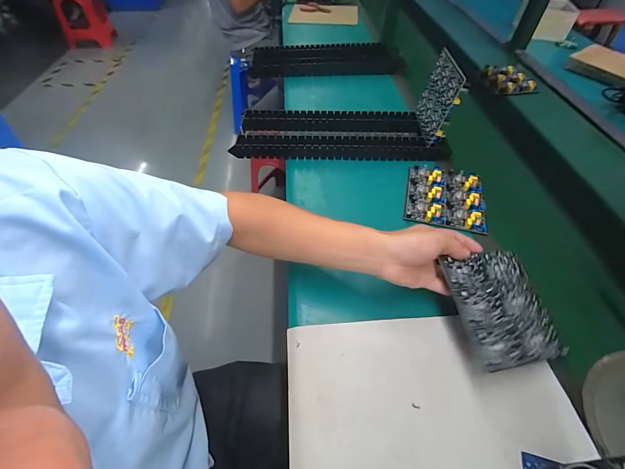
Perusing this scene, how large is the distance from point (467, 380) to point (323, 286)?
0.690 ft

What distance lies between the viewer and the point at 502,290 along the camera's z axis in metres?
0.40

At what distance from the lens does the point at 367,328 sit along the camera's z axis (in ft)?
1.33

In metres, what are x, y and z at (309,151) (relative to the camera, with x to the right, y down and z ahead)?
(-0.006, -0.165, 0.625)

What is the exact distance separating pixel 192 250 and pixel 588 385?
0.45 metres

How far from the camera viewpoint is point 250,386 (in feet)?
1.77

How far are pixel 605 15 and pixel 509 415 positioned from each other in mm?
2672

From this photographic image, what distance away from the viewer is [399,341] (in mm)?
398

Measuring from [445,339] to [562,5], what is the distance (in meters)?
1.25

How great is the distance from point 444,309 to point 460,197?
220 mm

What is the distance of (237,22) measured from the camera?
1546 millimetres

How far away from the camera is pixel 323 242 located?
397 mm

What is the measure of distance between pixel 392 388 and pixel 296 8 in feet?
4.54

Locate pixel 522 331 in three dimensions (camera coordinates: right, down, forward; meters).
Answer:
(0.250, 0.115, 0.372)

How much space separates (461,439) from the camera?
33.4 cm

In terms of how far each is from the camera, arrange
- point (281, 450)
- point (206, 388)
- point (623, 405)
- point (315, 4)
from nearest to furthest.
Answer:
point (623, 405)
point (281, 450)
point (206, 388)
point (315, 4)

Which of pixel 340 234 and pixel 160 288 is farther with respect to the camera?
pixel 340 234

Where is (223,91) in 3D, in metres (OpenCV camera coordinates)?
(-0.668, -1.069, 2.350)

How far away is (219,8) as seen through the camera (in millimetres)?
1487

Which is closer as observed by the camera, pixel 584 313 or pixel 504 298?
pixel 504 298

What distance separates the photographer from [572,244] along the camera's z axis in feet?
1.87

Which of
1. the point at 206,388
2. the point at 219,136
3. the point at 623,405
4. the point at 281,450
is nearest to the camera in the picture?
the point at 623,405

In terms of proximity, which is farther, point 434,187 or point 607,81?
point 607,81
